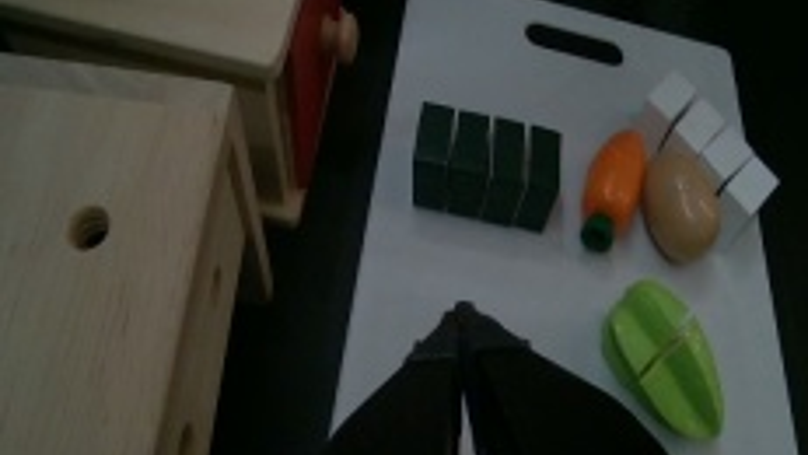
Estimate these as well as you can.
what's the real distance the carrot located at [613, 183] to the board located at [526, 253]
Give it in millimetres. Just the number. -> 60
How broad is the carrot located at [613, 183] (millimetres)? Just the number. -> 33
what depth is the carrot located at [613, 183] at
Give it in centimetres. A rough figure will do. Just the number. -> 33
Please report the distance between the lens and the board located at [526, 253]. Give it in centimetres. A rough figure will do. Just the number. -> 34
